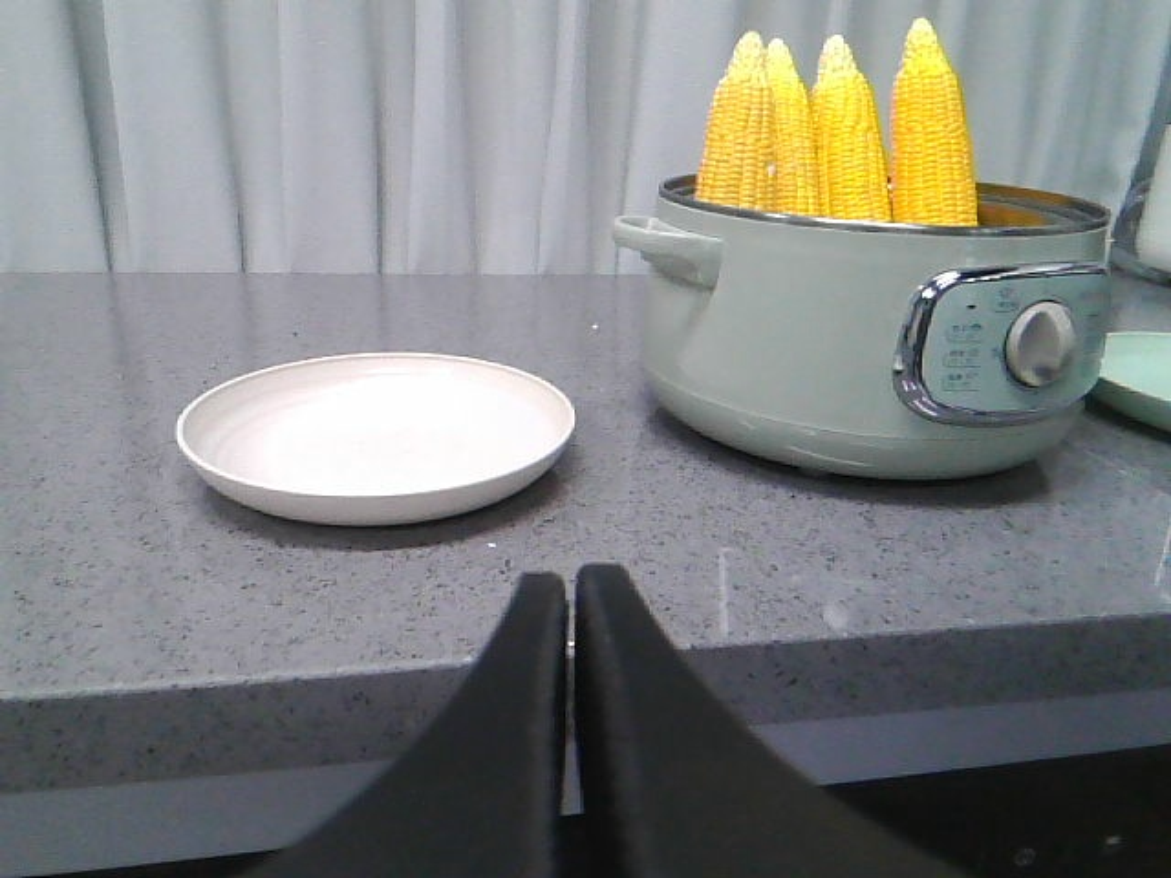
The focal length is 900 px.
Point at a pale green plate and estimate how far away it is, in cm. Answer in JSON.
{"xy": [1148, 403], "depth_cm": 54.1}
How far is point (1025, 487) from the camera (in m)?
0.472
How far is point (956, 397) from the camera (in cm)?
41.5
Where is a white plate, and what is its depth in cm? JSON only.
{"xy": [355, 438], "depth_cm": 48.8}
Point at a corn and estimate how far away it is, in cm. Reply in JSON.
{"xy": [934, 178], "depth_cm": 54.5}
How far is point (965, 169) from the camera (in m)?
0.545
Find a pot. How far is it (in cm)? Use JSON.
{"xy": [835, 346], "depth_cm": 42.5}
